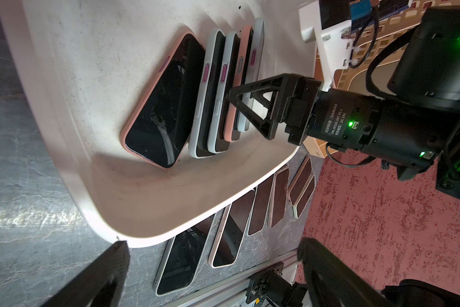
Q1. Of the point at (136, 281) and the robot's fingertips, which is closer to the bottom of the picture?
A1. the point at (136, 281)

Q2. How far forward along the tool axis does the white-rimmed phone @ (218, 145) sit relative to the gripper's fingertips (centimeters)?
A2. around 16.6cm

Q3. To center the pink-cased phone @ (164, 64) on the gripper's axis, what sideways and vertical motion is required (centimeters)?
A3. left by 5.7cm; up by 7.2cm

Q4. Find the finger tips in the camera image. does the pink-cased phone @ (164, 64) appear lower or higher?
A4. higher

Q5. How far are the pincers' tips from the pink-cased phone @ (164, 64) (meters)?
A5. around 0.182m

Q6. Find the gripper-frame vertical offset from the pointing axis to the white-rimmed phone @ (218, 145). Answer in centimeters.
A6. down by 2.7cm

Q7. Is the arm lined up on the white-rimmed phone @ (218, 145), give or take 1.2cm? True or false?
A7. false

